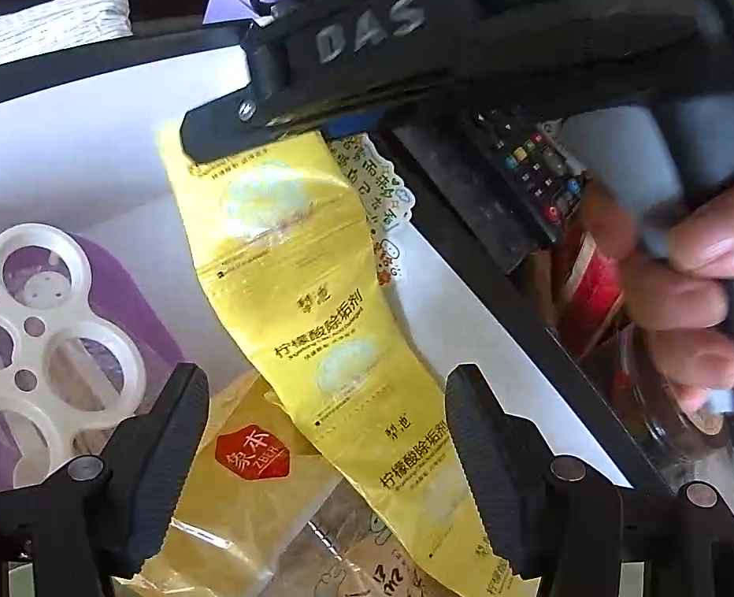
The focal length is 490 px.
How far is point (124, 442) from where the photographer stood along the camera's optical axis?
0.091m

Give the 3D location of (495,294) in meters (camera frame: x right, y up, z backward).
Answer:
(0.055, 0.001, -0.203)

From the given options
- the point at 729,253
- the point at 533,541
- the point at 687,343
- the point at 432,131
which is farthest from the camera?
the point at 432,131

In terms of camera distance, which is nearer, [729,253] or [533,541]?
[533,541]

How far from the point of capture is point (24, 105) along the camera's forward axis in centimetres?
14.5

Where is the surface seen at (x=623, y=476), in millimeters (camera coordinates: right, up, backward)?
(123, -87, -199)

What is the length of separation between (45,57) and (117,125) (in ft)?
0.192

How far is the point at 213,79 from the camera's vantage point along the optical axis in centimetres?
22.0

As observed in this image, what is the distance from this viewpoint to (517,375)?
21.3 centimetres

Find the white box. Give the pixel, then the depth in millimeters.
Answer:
(53, 166), 181 millimeters

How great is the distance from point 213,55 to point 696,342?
0.775ft

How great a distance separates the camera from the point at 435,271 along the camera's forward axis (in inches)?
8.40

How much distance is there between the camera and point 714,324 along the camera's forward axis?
12.0 cm

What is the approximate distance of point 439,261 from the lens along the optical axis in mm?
210

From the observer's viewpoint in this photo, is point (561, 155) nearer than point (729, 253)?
No

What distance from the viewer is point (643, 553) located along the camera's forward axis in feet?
0.245

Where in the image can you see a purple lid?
(140,308)

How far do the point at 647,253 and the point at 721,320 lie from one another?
0.033 metres

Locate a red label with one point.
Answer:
(253,452)

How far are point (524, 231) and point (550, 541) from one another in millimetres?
187
